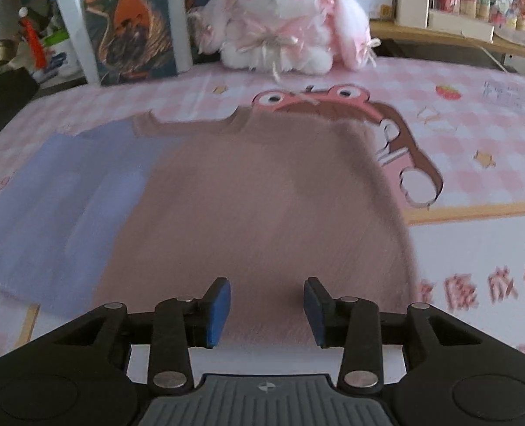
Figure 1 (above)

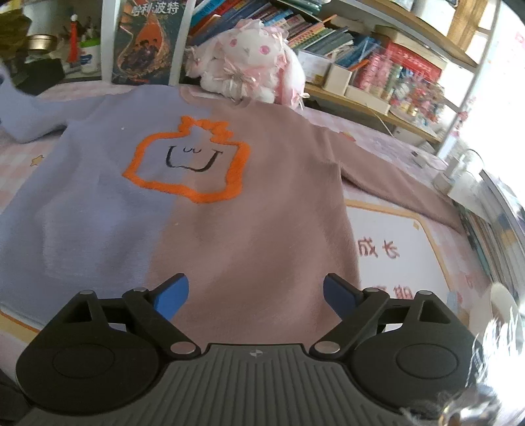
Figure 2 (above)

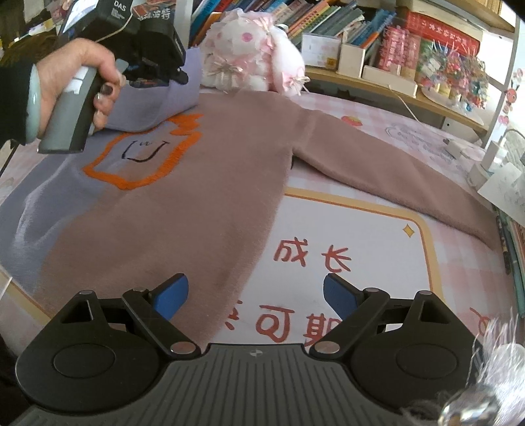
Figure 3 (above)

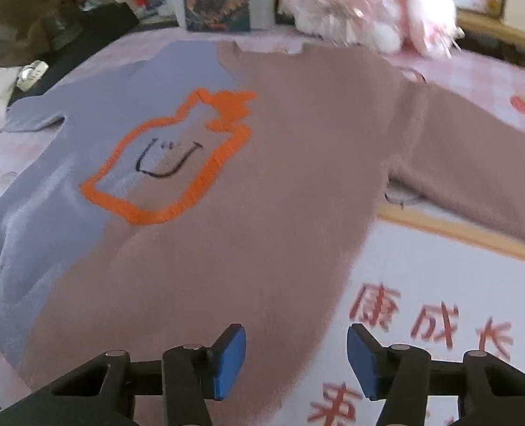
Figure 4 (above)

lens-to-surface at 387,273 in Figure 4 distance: 197mm
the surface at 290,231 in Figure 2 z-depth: 229mm
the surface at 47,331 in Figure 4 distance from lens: 202mm
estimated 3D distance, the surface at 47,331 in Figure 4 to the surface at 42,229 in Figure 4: 105mm
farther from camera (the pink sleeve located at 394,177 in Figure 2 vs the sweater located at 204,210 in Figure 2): the pink sleeve
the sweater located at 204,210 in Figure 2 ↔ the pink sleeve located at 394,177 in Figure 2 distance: 322mm
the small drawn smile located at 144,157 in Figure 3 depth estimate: 268mm
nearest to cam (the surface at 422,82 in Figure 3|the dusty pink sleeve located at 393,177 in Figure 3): the dusty pink sleeve located at 393,177 in Figure 3
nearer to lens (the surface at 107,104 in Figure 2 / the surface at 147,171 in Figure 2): the surface at 147,171 in Figure 2
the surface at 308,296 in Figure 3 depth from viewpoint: 168mm
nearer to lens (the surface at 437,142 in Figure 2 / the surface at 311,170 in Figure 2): the surface at 311,170 in Figure 2
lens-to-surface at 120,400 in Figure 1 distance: 48mm
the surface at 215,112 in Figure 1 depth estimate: 363mm
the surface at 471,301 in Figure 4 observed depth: 173mm
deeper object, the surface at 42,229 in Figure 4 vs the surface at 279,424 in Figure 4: the surface at 42,229 in Figure 4
